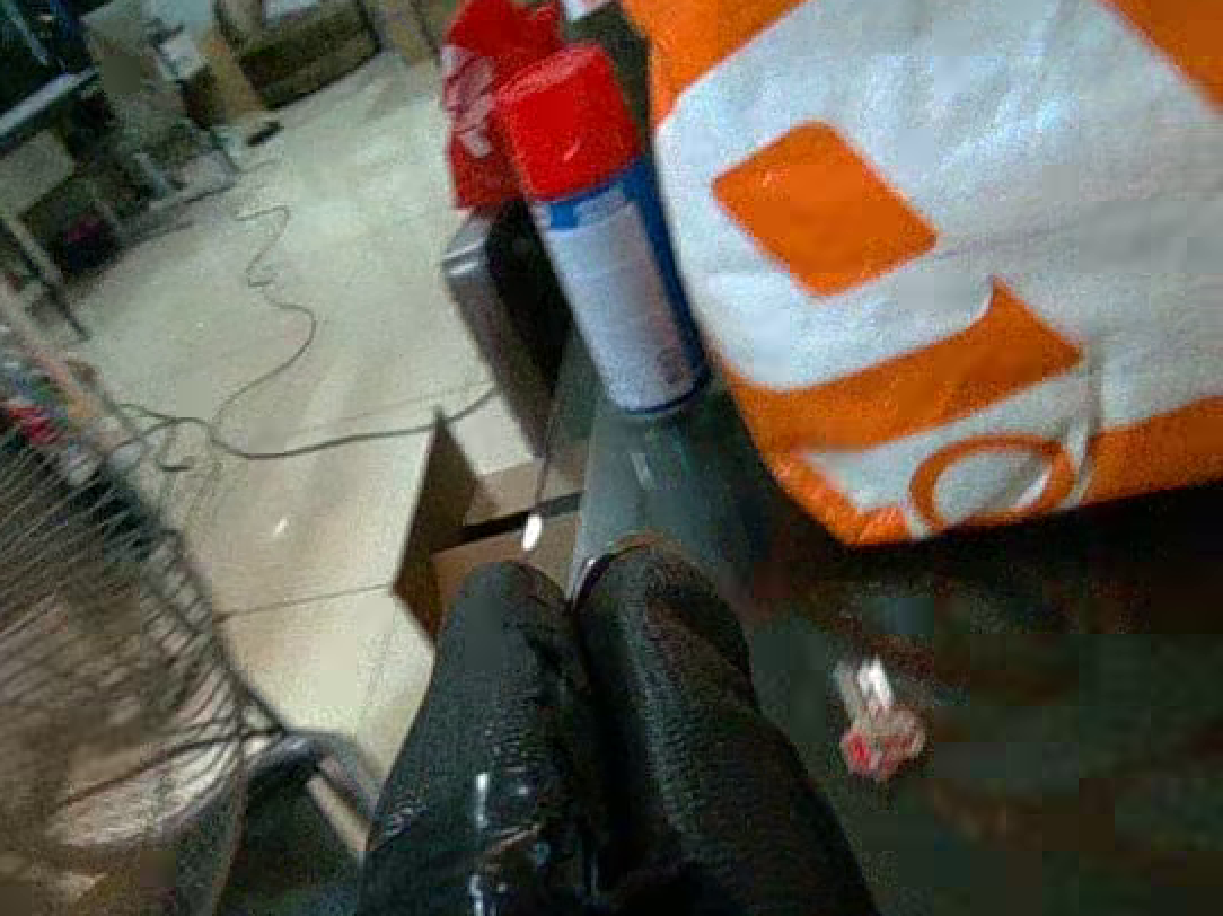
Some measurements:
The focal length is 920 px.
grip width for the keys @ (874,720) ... 2.3cm.
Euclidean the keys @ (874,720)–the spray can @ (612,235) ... 25.6cm.
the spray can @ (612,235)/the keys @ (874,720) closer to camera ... The keys.
